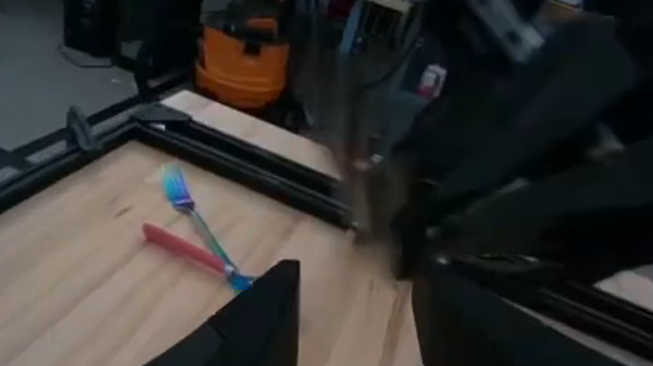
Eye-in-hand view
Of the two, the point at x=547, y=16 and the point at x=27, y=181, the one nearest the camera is the point at x=547, y=16.
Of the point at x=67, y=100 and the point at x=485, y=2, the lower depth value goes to the point at x=485, y=2.
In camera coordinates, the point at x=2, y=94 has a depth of 2197 millimetres.
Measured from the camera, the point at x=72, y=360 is 370 millimetres away.
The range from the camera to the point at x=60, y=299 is 413 millimetres.
